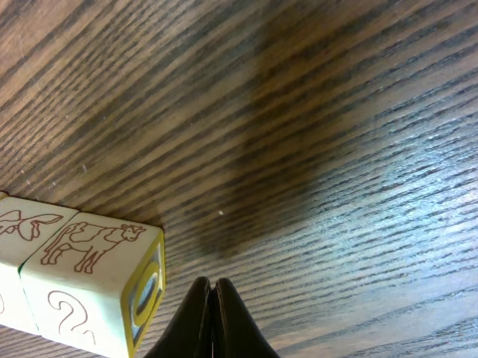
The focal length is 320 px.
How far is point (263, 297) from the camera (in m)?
0.109
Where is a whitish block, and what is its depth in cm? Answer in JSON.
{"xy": [93, 276], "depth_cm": 8.6}
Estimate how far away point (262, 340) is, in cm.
6.0
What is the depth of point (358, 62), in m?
0.070
